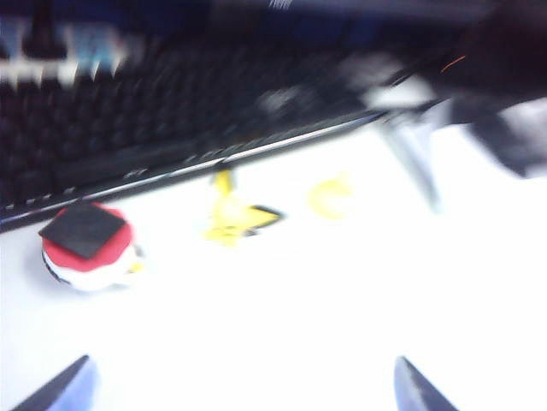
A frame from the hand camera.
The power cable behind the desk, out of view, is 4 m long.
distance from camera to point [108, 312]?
259 mm.
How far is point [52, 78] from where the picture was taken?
342 mm.
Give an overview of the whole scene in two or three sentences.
A bright white surface fills most of the view, with a black keyboard running across the upper left. In front of the keyboard are a rounded red and white object with a dark flat top, a yellow object with a dark tip, and a fainter yellow shape. The background is dark and out of focus, and the tips of two gripper fingers show at the bottom edge.
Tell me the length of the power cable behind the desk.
4 m
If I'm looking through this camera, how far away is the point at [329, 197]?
387 mm.
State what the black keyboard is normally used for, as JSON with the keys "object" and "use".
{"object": "keyboard", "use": "typing text and commands into a computer"}
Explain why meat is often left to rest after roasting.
Resting helps the meat hold on to its juices when it is cut.
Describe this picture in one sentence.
A blurry, overexposed view of a white tabletop shows a black keyboard, a red and white round object with a dark top, and small yellow items.
